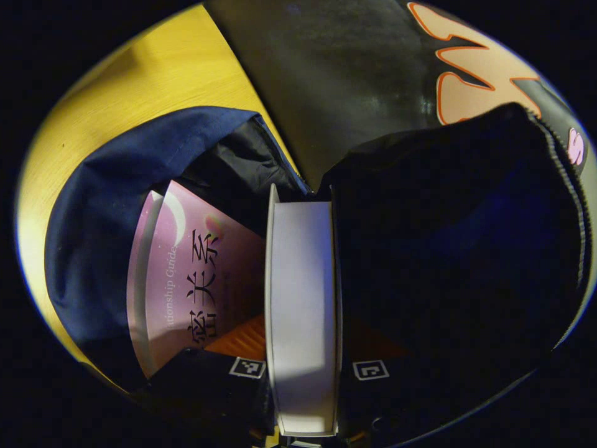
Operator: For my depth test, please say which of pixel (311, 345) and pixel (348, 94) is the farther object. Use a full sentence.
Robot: Seen from the camera, of pixel (311, 345) and pixel (348, 94) the further one is pixel (348, 94).
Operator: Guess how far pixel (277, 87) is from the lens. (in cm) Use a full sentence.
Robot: Relative to the camera, pixel (277, 87) sits at a depth of 27.7 centimetres.
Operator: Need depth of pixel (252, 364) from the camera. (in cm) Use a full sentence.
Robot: Along the camera's viewing axis, pixel (252, 364) is 6.4 centimetres out.
